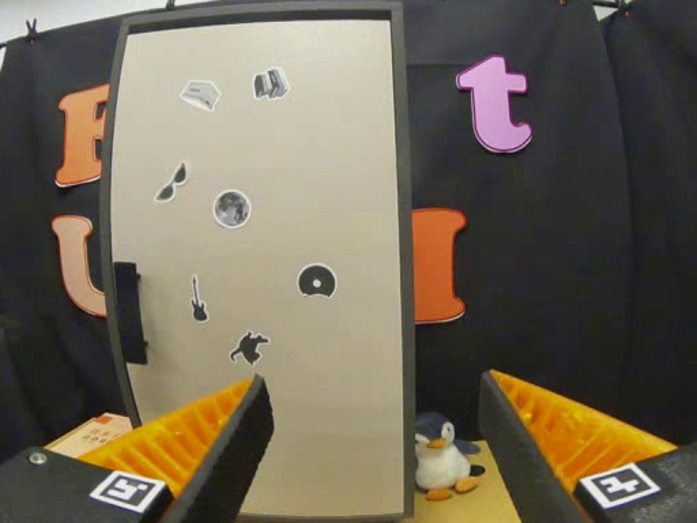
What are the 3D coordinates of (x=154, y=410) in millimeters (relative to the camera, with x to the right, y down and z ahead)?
(-232, 214, 475)

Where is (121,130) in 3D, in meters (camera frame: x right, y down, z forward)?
(-0.263, -0.161, 0.443)

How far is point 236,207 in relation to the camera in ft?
1.47

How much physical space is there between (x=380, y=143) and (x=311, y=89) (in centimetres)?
10.0

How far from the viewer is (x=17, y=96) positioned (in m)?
1.00

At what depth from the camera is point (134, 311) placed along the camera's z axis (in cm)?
45.8

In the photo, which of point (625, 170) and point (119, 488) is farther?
point (625, 170)

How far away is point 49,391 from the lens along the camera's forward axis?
1.03 m

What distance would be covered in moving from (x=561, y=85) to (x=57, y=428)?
182.1 cm

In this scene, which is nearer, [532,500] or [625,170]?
[532,500]

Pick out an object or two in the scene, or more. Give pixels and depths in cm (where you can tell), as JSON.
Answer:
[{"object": "light cardboard box", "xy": [95, 435], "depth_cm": 74.8}, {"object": "dark handle", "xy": [130, 312], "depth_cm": 45.7}, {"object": "small penguin plush toy", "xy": [443, 458]}, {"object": "shoe cabinet", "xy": [259, 259], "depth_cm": 45.3}]

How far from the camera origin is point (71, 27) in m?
1.00

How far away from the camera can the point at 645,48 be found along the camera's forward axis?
79.7 centimetres

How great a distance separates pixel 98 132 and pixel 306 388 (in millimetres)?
962

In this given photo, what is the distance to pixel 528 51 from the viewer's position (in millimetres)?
979

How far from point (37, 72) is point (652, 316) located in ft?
6.21

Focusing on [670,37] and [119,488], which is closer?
[119,488]

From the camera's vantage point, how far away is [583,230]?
1.01 meters
